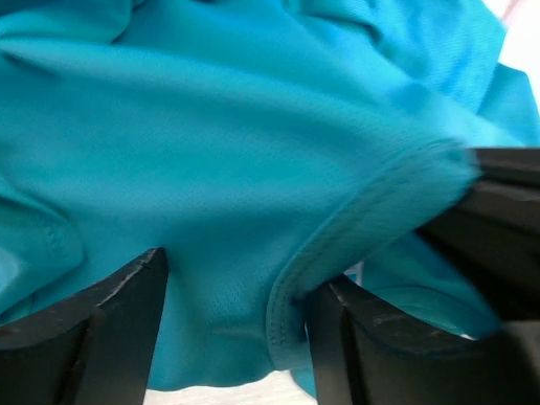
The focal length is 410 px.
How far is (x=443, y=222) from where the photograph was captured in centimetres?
9.2

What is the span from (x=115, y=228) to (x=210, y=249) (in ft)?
0.132

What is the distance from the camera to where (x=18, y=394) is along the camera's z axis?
0.056 metres

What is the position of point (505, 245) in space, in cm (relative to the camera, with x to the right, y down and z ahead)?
(4.6, 0.8, 8.2)

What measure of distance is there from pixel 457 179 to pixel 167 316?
106 mm

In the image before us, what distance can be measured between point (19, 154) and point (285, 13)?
0.123 meters

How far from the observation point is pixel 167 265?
14.7 cm

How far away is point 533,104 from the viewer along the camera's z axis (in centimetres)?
23.8

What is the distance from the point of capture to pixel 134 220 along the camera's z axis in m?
0.139

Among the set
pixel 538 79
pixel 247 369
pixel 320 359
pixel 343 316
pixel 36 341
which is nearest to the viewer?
pixel 36 341

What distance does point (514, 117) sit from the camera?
0.236 meters

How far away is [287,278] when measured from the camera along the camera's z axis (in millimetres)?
112

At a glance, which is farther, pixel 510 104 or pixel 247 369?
pixel 510 104

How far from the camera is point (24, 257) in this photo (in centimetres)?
14.5

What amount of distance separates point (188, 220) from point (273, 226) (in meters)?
0.029

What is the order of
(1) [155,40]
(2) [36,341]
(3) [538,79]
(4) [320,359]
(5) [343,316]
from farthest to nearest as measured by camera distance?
(3) [538,79] > (1) [155,40] > (4) [320,359] > (5) [343,316] > (2) [36,341]

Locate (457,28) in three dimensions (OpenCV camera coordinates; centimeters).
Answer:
(10.5, -9.7, 23.6)

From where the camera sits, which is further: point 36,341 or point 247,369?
point 247,369

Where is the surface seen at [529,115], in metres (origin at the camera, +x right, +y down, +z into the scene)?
(0.145, -0.049, 0.238)

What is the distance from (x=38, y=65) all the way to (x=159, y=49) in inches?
1.87

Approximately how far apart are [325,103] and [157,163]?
0.199 ft

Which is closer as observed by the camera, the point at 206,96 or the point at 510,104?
the point at 206,96

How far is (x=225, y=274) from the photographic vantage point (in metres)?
0.131
